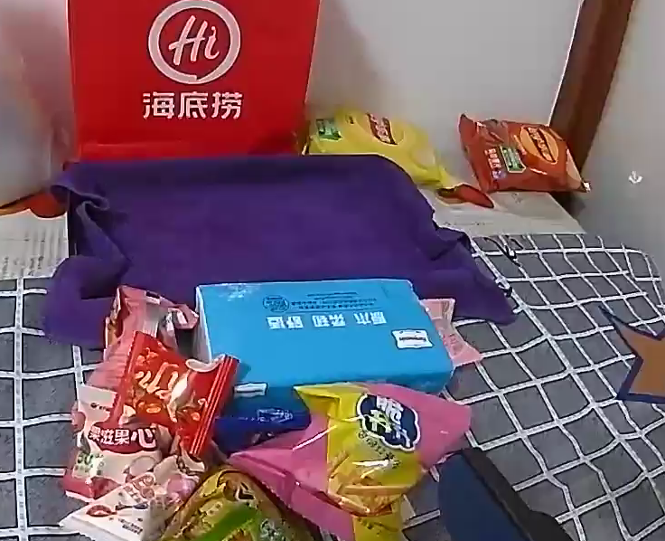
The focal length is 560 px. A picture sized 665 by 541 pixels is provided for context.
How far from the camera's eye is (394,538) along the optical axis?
0.275 metres

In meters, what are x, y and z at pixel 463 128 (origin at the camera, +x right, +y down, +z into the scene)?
(0.188, -0.194, 0.740)

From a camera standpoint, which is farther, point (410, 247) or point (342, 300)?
point (410, 247)

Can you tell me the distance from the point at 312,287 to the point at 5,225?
296 millimetres

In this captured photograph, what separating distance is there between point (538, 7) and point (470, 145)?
0.753 ft

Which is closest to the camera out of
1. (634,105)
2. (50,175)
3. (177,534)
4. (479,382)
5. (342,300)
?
(177,534)

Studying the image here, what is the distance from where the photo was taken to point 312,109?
25.97 inches

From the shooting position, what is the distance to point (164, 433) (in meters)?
0.278

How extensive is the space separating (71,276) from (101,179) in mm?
173

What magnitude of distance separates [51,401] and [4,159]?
25.3cm

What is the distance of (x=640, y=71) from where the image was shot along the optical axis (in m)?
0.676

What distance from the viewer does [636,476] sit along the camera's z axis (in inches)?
14.13

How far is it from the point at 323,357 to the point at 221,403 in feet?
0.224

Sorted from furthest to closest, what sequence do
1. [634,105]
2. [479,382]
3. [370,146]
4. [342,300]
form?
[634,105], [370,146], [479,382], [342,300]

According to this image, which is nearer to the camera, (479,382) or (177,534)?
(177,534)

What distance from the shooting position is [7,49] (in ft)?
1.360

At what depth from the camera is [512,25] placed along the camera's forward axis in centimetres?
68.9

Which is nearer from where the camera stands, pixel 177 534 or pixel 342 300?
pixel 177 534

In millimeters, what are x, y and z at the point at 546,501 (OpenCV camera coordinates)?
(147, 146, 325)

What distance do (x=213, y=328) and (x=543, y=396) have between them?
26.6cm

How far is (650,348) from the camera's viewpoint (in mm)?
496

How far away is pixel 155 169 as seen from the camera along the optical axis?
0.514 metres

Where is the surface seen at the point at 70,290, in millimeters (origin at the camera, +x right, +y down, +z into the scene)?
(-174, 13, 343)
